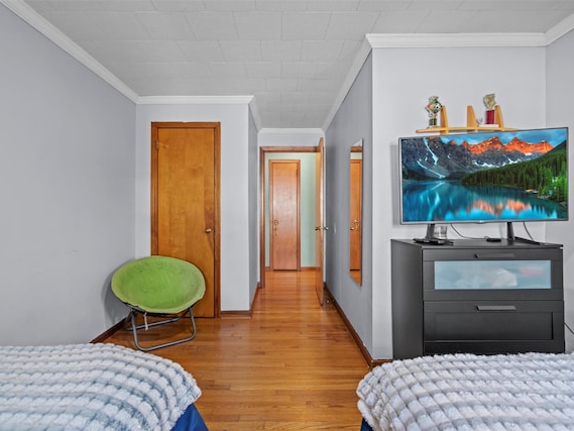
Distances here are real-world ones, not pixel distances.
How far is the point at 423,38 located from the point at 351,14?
0.63 meters

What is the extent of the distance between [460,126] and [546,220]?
2.75 feet

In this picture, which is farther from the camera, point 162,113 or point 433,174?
point 162,113

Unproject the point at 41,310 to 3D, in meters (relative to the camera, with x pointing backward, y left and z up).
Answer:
(-2.25, 1.68, -0.65)

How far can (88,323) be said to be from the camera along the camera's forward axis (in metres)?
2.82

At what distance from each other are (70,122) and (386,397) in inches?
110

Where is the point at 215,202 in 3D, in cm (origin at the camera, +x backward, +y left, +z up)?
(-380, 82, 15)

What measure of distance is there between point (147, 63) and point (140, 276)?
1.97 m

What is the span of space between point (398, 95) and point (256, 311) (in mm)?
2861

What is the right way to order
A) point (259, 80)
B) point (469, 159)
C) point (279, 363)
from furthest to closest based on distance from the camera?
point (259, 80)
point (279, 363)
point (469, 159)

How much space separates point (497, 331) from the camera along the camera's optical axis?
6.51 feet

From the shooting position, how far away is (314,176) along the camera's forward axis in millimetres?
6714

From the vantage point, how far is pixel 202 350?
290cm

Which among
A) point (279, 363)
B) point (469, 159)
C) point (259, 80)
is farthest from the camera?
point (259, 80)

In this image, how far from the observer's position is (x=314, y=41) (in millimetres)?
2539

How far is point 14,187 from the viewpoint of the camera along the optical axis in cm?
201

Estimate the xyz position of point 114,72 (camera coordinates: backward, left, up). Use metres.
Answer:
(-3.06, 1.60, 1.33)

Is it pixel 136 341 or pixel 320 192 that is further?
pixel 320 192

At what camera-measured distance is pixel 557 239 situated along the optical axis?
2.41 metres

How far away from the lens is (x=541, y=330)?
1.98 meters

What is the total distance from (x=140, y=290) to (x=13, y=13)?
228 centimetres

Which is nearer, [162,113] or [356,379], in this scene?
[356,379]

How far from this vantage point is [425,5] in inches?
82.5
